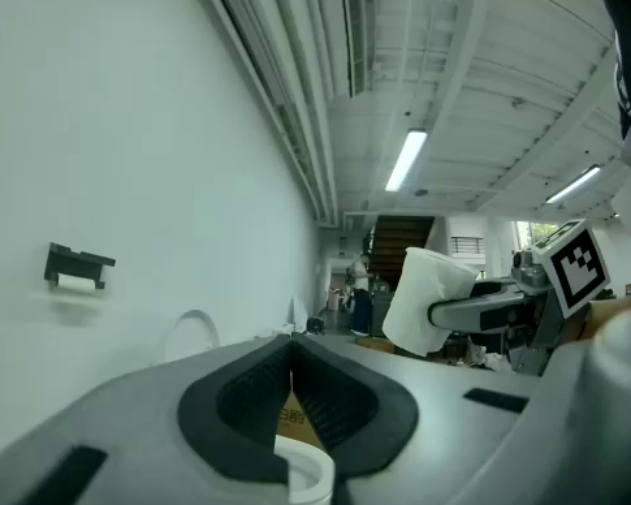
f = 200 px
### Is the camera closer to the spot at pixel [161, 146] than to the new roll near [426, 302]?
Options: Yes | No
No

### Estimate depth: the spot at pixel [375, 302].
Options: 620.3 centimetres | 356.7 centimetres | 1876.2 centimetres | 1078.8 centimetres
356.7 centimetres

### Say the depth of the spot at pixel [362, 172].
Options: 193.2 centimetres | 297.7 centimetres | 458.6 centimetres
297.7 centimetres

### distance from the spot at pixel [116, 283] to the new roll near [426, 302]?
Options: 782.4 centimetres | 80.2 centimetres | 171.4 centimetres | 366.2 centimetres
80.2 centimetres

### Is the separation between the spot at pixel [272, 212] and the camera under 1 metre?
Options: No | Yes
No

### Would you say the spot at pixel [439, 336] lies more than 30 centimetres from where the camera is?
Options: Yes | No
No

